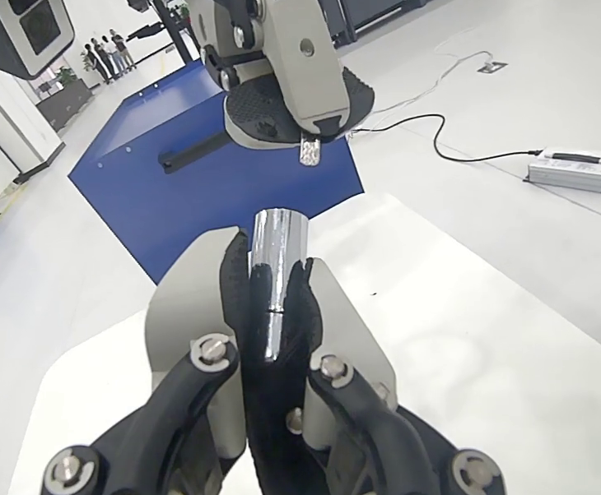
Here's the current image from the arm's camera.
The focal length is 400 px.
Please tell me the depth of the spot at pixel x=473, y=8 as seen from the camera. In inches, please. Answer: 131.0
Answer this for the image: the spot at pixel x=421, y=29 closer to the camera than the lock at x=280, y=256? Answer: No
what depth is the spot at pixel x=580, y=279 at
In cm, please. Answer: 107.4
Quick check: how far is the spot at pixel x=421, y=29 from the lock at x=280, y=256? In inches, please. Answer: 155.9
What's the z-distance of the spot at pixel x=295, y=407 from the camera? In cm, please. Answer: 10.5
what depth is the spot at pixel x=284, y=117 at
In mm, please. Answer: 158
